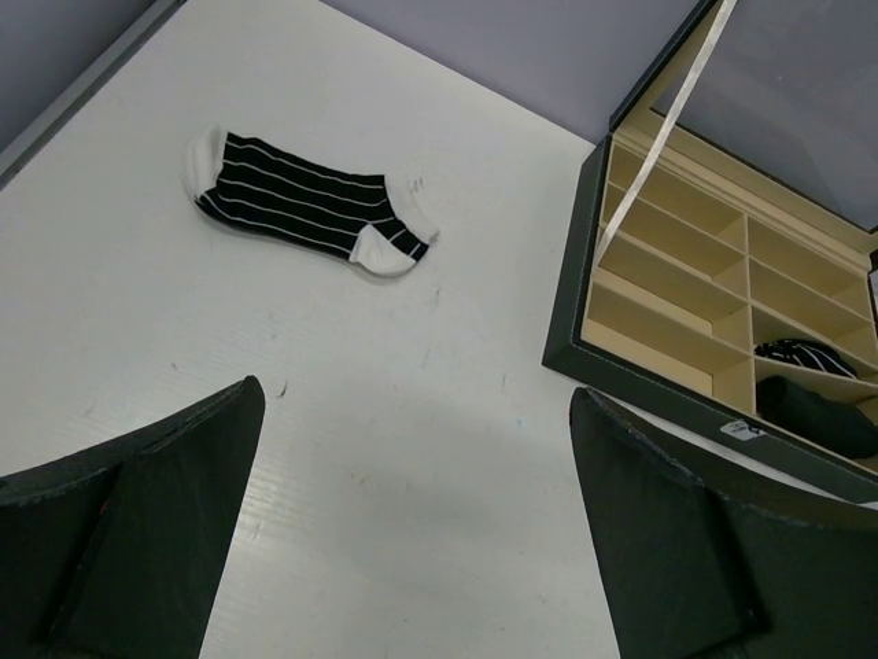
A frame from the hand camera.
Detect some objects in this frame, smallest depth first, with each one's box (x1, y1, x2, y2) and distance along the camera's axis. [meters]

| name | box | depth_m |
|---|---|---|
| black striped sock | [187, 128, 429, 276] | 0.400 |
| black rolled sock | [757, 376, 878, 459] | 0.459 |
| black striped sock | [755, 339, 857, 379] | 0.483 |
| black storage box | [543, 0, 878, 502] | 0.550 |

